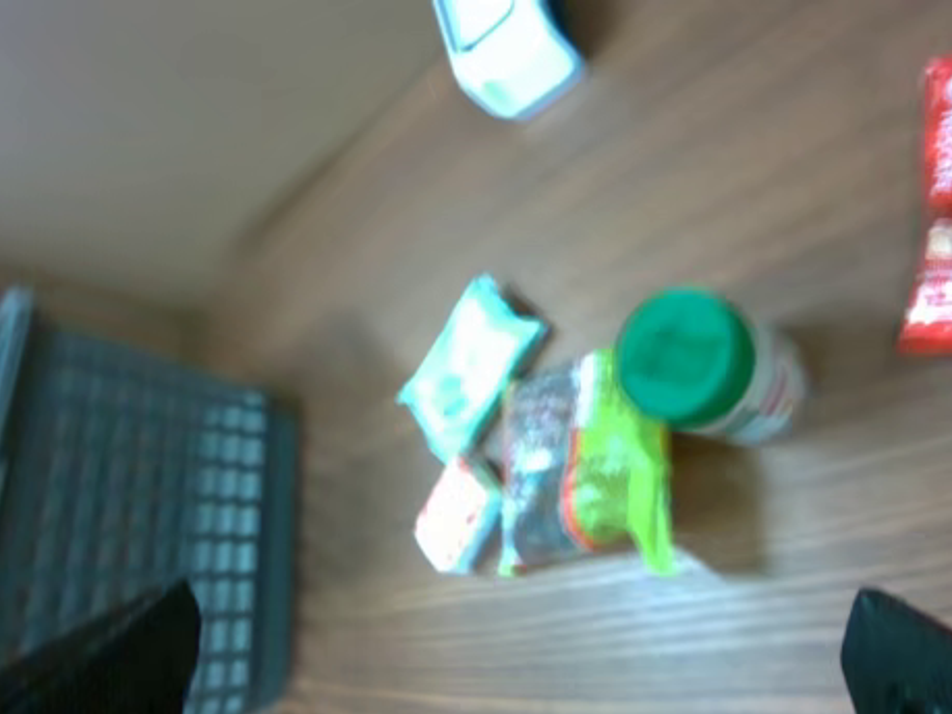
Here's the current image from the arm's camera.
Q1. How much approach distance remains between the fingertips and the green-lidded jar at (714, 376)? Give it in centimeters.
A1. 20.0cm

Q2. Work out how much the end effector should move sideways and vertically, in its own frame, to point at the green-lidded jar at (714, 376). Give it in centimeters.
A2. 8.5cm to the right and 5.5cm down

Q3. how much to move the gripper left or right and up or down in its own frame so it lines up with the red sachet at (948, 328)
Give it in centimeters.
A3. 19.1cm to the right and 3.6cm down

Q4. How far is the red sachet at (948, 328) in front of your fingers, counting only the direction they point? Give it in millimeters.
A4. 211mm

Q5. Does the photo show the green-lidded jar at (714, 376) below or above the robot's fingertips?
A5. above

